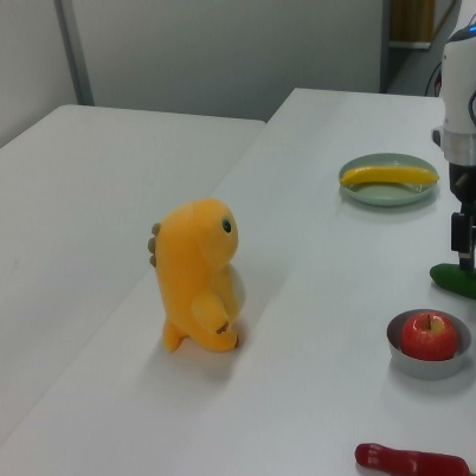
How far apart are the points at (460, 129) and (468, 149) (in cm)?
3.1
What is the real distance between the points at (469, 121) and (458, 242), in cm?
18.7
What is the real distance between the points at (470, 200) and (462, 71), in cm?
19.2
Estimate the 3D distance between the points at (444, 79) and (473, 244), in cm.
24.5
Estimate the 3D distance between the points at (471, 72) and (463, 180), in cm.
16.0
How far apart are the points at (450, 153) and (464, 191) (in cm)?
6.1
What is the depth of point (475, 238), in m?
1.078
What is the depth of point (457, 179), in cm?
105.5
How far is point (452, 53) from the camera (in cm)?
96.0
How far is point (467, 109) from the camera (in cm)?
98.3
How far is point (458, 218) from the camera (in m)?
1.049
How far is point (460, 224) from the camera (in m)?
1.051
